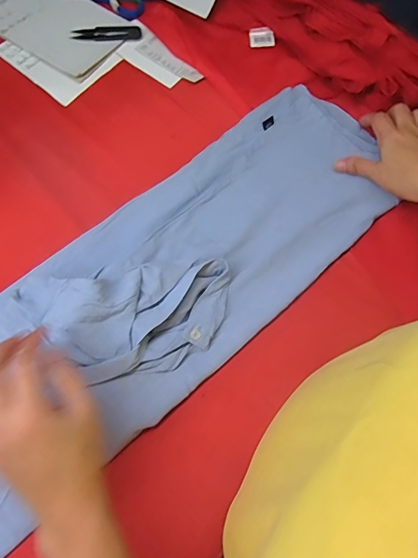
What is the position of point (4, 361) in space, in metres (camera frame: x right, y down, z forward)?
(-0.150, 0.060, 0.285)

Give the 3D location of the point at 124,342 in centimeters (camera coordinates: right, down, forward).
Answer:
(-7.9, 5.8, 36.5)

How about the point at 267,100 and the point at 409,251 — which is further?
the point at 267,100

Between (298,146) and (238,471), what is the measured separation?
0.365 m

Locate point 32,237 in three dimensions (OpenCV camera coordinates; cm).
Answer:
(-20.2, -4.8, 43.2)

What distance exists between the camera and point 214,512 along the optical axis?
0.382m

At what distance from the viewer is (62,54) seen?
50.8cm

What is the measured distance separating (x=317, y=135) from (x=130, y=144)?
9.13 inches

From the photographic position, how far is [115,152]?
470mm

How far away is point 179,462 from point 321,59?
0.493 m

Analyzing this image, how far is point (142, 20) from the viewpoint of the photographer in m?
0.525

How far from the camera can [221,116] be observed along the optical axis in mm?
485

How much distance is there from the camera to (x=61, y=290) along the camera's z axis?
358 millimetres

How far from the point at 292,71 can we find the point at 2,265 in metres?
0.441

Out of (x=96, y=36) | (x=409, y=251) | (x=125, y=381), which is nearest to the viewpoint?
(x=125, y=381)

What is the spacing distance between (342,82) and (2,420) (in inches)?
20.17

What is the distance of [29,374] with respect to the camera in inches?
11.16

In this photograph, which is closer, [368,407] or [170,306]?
[368,407]

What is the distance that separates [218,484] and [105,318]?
19.7cm

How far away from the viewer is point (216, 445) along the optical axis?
15.97 inches

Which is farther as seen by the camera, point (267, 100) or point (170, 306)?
point (267, 100)

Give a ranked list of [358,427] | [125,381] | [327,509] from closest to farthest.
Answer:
1. [327,509]
2. [358,427]
3. [125,381]

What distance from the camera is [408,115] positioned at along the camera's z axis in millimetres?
423
